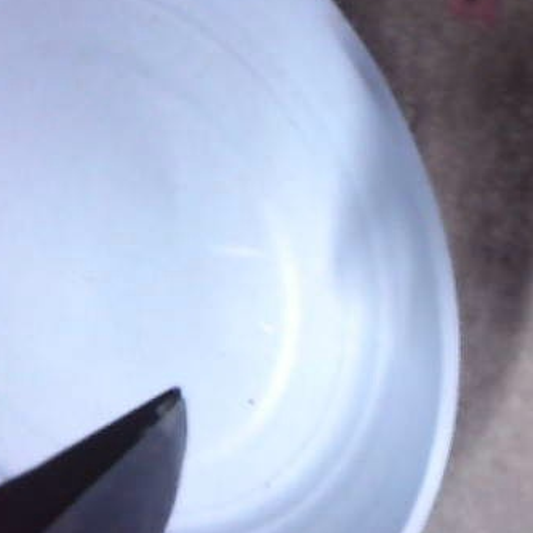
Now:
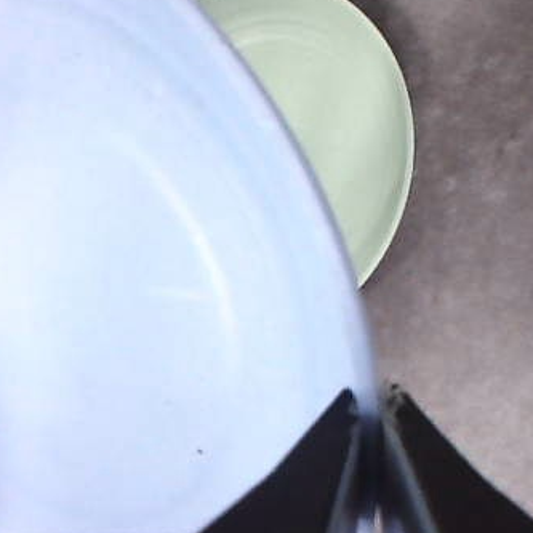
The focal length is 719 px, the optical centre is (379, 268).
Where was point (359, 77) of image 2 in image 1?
out of view
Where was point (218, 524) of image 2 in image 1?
on the gripper
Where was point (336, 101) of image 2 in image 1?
out of view
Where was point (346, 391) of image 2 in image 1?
on the gripper
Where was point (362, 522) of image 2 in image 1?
on the gripper
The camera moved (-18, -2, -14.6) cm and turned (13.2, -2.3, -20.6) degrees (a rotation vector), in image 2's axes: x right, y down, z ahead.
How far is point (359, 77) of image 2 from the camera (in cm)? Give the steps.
In image 1: out of view, so can't triangulate
Depth: about 38.8 cm
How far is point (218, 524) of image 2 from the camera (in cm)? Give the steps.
In image 1: it moves with the camera, so can't triangulate
Depth: about 8.4 cm
